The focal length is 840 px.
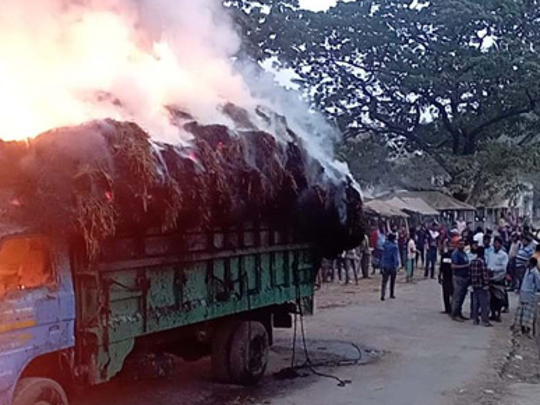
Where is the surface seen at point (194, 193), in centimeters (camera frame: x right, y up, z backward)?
(-82, 10, -918)

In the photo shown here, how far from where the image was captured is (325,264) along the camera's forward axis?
83.7 ft

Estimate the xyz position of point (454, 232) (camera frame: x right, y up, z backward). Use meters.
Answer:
(5.55, -0.90, -25.06)

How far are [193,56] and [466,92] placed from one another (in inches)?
947

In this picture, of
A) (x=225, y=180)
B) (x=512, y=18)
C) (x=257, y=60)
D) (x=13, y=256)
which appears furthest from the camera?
(x=512, y=18)

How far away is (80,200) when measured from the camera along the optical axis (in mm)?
7631

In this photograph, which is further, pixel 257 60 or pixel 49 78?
pixel 257 60

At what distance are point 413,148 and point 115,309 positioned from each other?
30.6 m

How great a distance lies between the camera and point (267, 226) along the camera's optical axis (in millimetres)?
11594

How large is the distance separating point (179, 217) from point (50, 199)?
6.24ft

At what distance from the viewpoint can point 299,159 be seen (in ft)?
37.8

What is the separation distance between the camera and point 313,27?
35.2 meters

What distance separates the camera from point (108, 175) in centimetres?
786

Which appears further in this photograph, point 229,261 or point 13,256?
point 229,261

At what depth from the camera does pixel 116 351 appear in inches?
334

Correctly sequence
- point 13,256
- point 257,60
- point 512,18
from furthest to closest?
point 512,18 > point 257,60 > point 13,256

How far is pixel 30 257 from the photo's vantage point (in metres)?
7.77

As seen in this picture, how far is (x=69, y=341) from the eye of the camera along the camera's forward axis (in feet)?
25.8

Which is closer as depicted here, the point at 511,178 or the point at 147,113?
the point at 147,113

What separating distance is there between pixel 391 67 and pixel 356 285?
14177 millimetres

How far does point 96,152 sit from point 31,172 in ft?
1.99

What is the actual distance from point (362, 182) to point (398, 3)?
13.4 meters

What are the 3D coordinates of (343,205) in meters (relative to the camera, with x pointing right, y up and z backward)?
(1.13, -0.05, -12.79)
